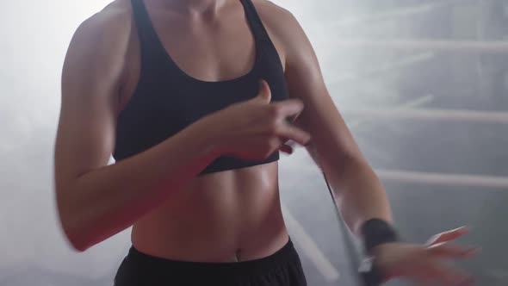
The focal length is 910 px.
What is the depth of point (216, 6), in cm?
167.3
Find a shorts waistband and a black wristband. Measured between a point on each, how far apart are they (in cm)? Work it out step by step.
Shorts waistband: pixel (212, 266), depth: about 154.9 cm
Black wristband: pixel (377, 233), depth: about 147.5 cm
Offset in the image plane: about 27.8 cm
Depth offset = 154.9 - 147.5 = 7.4 cm
Total distance = sqrt(offset in the image plane^2 + depth offset^2) = sqrt(27.8^2 + 7.4^2) = 28.8 cm
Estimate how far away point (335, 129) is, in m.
1.645
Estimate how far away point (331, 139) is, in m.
1.640
